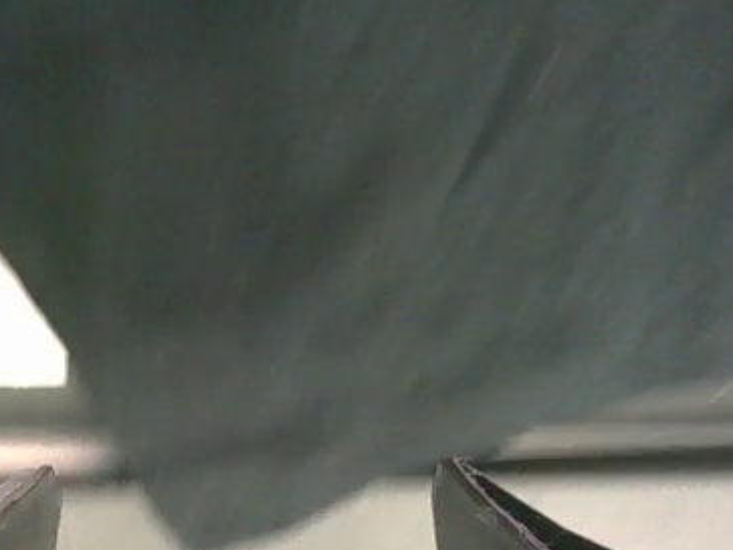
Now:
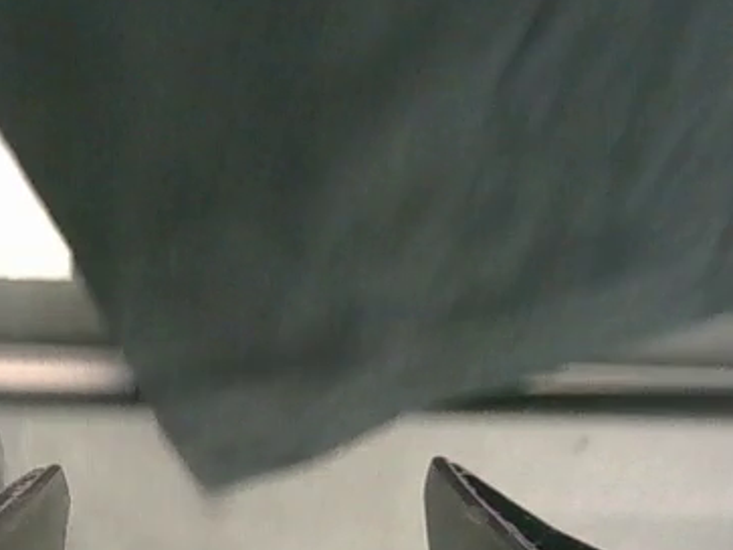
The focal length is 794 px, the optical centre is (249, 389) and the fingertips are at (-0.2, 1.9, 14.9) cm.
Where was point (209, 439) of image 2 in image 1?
[195, 508]
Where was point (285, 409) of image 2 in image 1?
[265, 480]
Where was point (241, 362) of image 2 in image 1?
[222, 439]
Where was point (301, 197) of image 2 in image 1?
[273, 302]
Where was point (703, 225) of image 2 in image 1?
[628, 317]
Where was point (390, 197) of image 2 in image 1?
[353, 301]
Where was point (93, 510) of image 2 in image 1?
out of view
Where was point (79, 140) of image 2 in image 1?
[73, 261]
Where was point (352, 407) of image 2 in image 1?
[327, 475]
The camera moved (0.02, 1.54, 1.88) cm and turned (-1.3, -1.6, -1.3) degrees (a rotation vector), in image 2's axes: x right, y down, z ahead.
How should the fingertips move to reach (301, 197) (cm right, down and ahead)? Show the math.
Match in image 1: (273, 302)
Lens distortion: small
Corrected for the turn = (273, 302) rotated by (1.3, 1.6, 1.3) degrees = (297, 284)
Parallax in y = 284 - 197 = 87 px
Pixels from centre = 284 - 389 = -105 px
Depth = (focal length * move down - pixels from centre * move ahead) / parallax = (794 * 1.54 - (-105) * 1.88) / 87 = (1222.76 - (-197.4)) / 87 = 1420.16 / 87 = 16.3 cm
Right of the camera = (x - centre x) * depth / focal length = (301 - 249) * 16.3 / 794 = 1.1 cm
Down from the camera = (y - centre y) * depth / focal length = (197 - 389) * 16.3 / 794 = -3.9 cm
From the fingertips = (right, down, depth) - fingertips = (1.1, -3.9, 16.3) - (-0.2, 1.9, 14.9) = (1.3, -5.8, 1.4) cm
If I closed now, would that point be between the fingertips? no
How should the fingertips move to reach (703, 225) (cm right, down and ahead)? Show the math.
Match in image 1: (628, 317)
Lens distortion: small
Corrected for the turn = (628, 317) rotated by (1.3, 1.6, 1.3) degrees = (658, 307)
Parallax in y = 307 - 225 = 82 px
Pixels from centre = 307 - 389 = -82 px
Depth = (focal length * move down - pixels from centre * move ahead) / parallax = (794 * 1.54 - (-82) * 1.88) / 82 = (1222.76 - (-154.16)) / 82 = 1376.92 / 82 = 16.8 cm
Right of the camera: about 9.8 cm
Down from the camera: about -3.5 cm
From the fingertips = (right, down, depth) - fingertips = (9.8, -3.5, 16.8) - (-0.2, 1.9, 14.9) = (10.0, -5.4, 1.9) cm
If I closed now, would that point be between the fingertips? no
